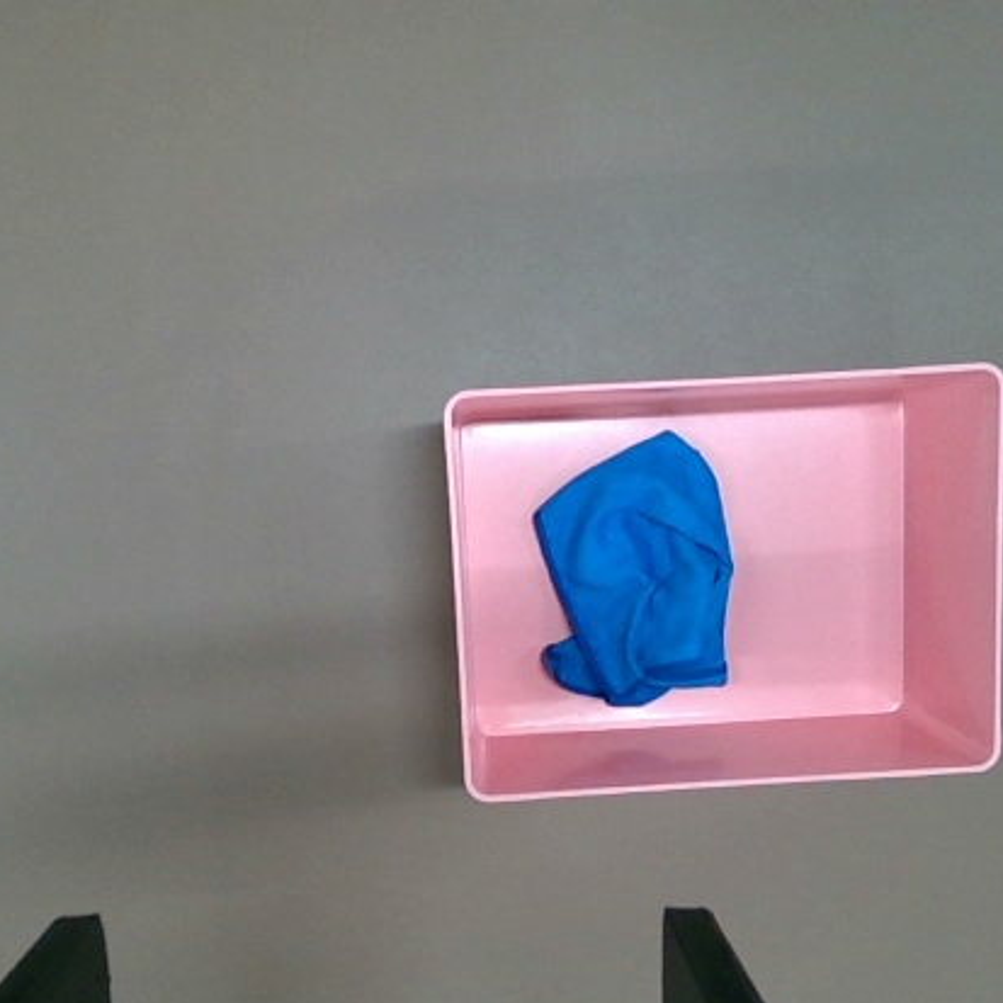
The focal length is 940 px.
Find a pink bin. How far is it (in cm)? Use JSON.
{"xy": [860, 479], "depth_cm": 62.9}
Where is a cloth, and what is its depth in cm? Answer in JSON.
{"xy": [632, 533], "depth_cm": 61.7}
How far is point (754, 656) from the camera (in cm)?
64.5
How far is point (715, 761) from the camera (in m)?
0.595
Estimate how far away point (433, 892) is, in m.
0.665
